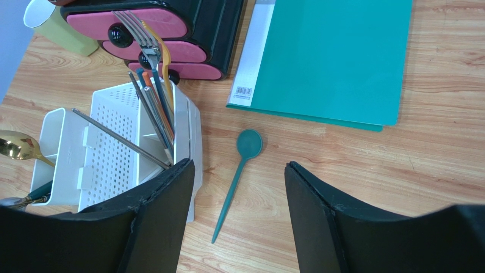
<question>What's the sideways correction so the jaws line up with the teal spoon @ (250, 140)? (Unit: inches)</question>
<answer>Right: 0.7 inches.</answer>
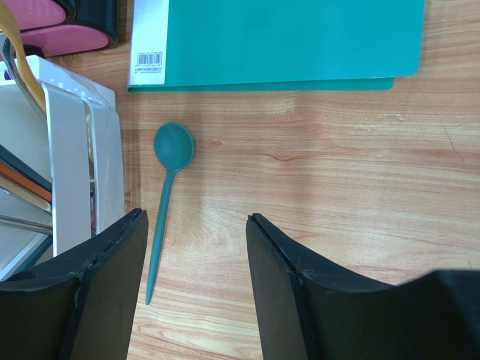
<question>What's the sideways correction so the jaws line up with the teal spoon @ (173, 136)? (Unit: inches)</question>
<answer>Left: 0.8 inches.</answer>
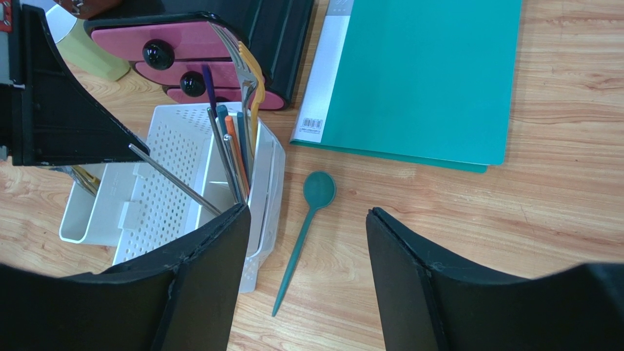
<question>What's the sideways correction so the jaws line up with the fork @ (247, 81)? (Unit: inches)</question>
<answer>Left: 1.9 inches.</answer>
